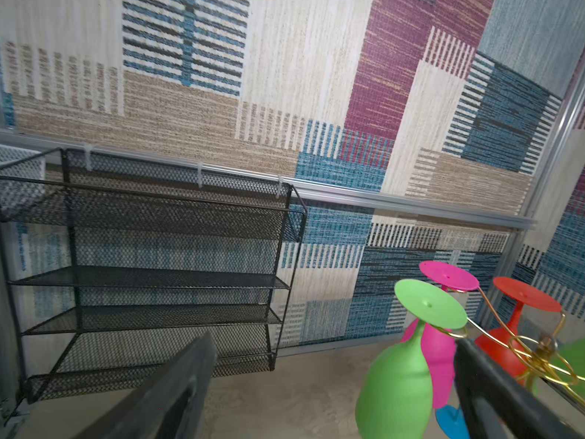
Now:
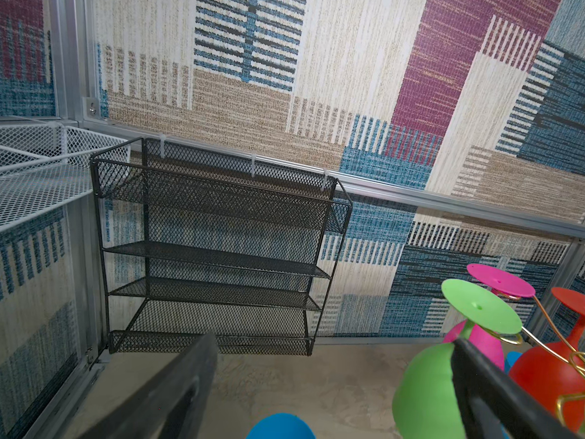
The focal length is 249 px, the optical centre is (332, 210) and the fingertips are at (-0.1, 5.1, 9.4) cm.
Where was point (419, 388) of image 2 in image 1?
[378, 391]
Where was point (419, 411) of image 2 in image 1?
[379, 413]
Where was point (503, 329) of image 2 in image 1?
[451, 324]
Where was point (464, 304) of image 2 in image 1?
[415, 304]
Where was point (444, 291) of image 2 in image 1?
[397, 292]
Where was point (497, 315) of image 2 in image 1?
[446, 311]
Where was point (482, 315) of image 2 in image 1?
[432, 312]
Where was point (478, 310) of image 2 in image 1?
[428, 307]
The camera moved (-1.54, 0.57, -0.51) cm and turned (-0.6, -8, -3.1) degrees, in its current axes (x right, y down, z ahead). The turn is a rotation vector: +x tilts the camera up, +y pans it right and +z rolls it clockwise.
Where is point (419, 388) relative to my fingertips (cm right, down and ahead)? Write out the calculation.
Match in image 1: (378, 391)
Lens distortion: small, but non-square pixels can throw off triangulation
Depth by eye ≈ 27.3 cm
Right of the camera ≈ 9.5 cm
Down from the camera ≈ 18.3 cm
Offset = (right, down, depth) - fingertips = (9.5, 18.3, 27.3) - (-0.1, 5.1, 9.4) = (9.6, 13.2, 17.9) cm
Would closing now pinch that exact spot? no
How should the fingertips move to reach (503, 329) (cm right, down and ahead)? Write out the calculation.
Match in image 1: (451, 324)
Lens distortion: small
Without the rotation = (451, 324) rotated by (0.6, 8, 3.1) degrees = (489, 338)
Parallax in x = 489 - 503 = -14 px
Pixels from centre = 489 - 332 = 157 px
Depth = (focal length * move right - pixels from centre * move ahead) / parallax = (249 * (-1.54) - 157 * (-0.51)) / (-14) = (-383.46 - (-80.07)) / (-14) = -303.39 / (-14) = 21.7 cm
Right of the camera ≈ 15.0 cm
Down from the camera ≈ 9.7 cm
Offset = (right, down, depth) - fingertips = (15.0, 9.7, 21.7) - (-0.1, 5.1, 9.4) = (15.1, 4.6, 12.3) cm
Would closing now pinch that exact spot? no
